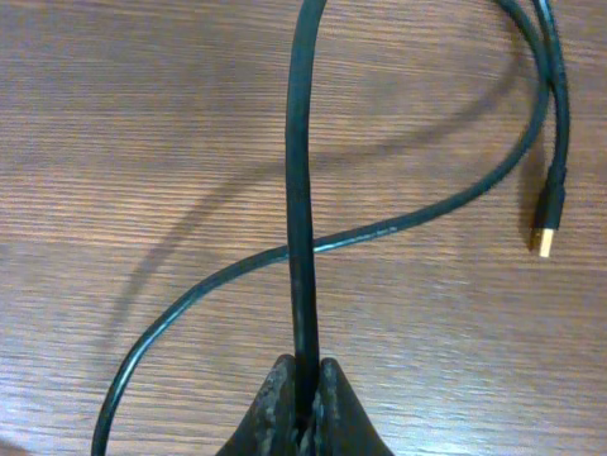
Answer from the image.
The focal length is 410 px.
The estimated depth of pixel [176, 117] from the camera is 7.7 inches.
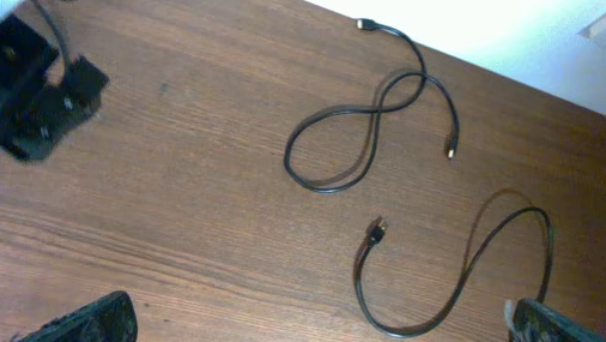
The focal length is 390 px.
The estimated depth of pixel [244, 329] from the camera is 16.8 inches.
